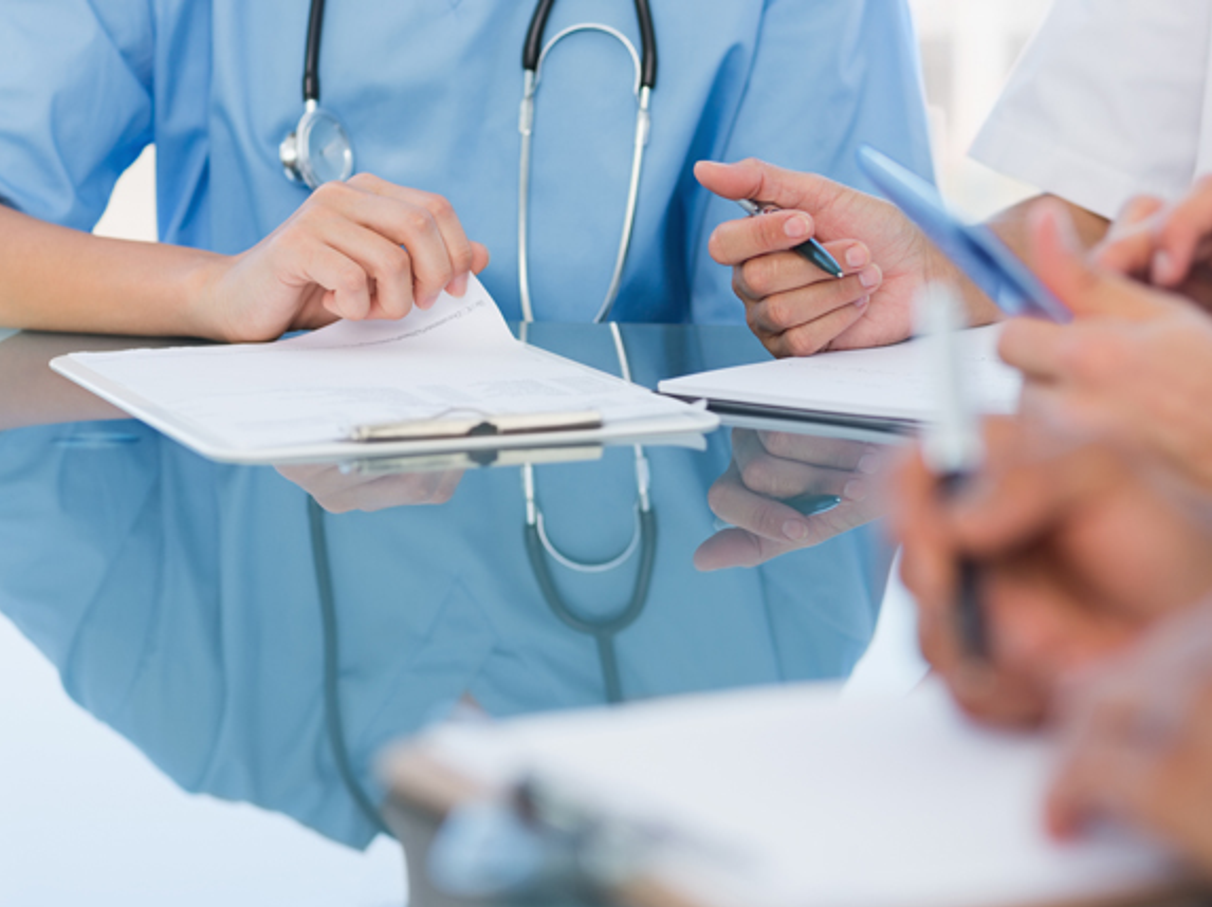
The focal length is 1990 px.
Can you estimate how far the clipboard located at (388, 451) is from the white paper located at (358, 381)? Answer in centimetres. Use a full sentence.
The clipboard located at (388, 451) lies at a distance from the white paper located at (358, 381) of about 16.7 cm.
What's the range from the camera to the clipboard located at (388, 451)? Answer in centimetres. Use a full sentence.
The clipboard located at (388, 451) has a depth from the camera of 88.5 cm.
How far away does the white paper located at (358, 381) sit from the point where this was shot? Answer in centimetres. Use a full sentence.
The white paper located at (358, 381) is at a depth of 104.0 cm.
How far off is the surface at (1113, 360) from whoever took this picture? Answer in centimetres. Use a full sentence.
The scene depth at the surface at (1113, 360) is 68.2 cm.
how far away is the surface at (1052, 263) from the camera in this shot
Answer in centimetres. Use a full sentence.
The surface at (1052, 263) has a depth from the camera of 74.0 cm.
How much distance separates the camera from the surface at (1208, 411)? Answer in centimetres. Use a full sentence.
The z-distance from the camera to the surface at (1208, 411) is 66.5 cm.
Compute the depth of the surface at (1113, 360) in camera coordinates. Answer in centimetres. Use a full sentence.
From where the picture was taken, the surface at (1113, 360) is about 68.2 cm away.
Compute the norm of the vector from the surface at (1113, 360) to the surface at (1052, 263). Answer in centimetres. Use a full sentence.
The surface at (1113, 360) and the surface at (1052, 263) are 7.1 cm apart.
